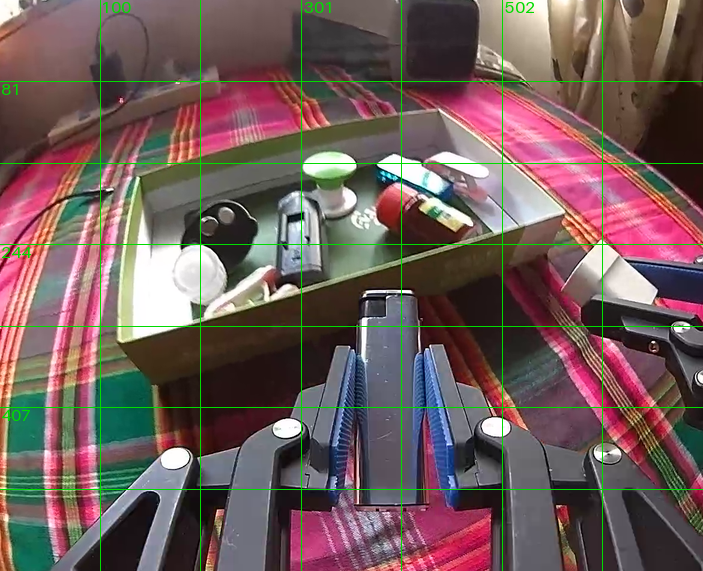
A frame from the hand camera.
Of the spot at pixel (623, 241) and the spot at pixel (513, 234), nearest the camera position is the spot at pixel (513, 234).
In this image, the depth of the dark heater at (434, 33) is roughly 357 mm.
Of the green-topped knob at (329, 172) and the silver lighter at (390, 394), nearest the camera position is the silver lighter.
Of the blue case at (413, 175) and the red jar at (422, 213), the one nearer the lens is the red jar.
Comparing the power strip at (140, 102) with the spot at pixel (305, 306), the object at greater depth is the power strip at (140, 102).
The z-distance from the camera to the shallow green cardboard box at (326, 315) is 165 mm.
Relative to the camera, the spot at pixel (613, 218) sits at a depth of 241 mm.
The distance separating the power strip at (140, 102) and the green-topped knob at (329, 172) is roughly 342 mm.
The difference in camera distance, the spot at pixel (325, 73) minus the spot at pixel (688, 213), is 206 mm.
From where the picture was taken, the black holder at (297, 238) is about 193 mm away.
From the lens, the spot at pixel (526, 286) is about 198 mm away.
